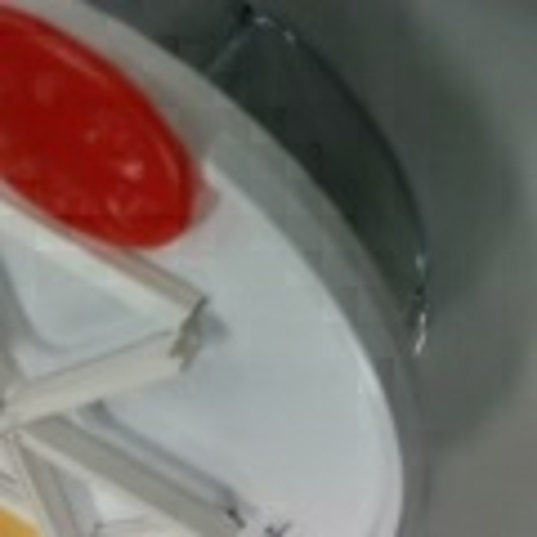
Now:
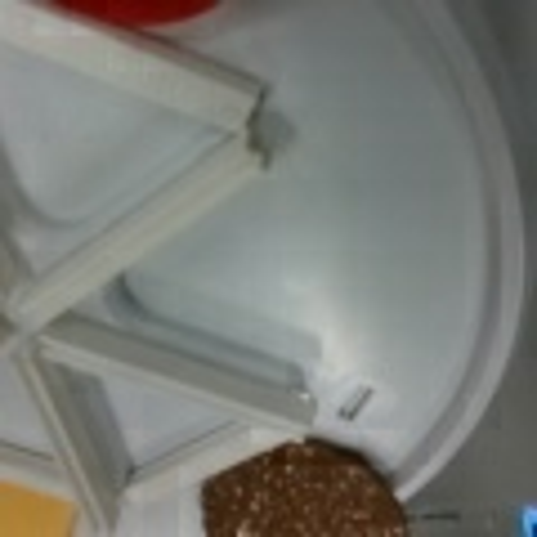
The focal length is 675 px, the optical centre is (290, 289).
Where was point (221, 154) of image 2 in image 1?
[156, 346]
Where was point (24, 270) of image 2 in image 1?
[17, 376]
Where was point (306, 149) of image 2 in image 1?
[236, 345]
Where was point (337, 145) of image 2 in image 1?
[260, 348]
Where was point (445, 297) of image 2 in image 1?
[347, 476]
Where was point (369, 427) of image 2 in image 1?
out of view
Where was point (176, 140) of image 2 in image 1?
[135, 317]
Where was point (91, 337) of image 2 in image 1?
[60, 437]
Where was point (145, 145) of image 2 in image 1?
[113, 313]
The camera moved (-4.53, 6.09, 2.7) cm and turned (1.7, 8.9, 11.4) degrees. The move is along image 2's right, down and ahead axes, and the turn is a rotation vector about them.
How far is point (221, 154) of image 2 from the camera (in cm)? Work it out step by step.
Match in image 1: (156, 346)
Lens distortion: small
Corrected for the turn = (156, 346) rotated by (-1.7, -8.9, -11.4) degrees = (60, 406)
Disparity in y = 406 − 154 = 252 px
Pixels from centre = 406 − 289 = 117 px
Depth = (focal length × move down − pixels from centre × move ahead) ÷ disparity = (675 × 6.09 − 117 × 2.7) ÷ 252 = (4110.75 − 315.9) ÷ 252 = 3794.85 ÷ 252 = 15.1 cm
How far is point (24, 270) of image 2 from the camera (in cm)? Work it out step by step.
Match in image 1: (17, 376)
Lens distortion: small
Corrected for the turn = (17, 376) rotated by (-1.7, -8.9, -11.4) degrees = (-88, 472)
Disparity in y = 472 − 270 = 202 px
Pixels from centre = 472 − 289 = 183 px
Depth = (focal length × move down − pixels from centre × move ahead) ÷ disparity = (675 × 6.09 − 183 × 2.7) ÷ 202 = (4110.75 − 494.1) ÷ 202 = 3616.65 ÷ 202 = 17.9 cm
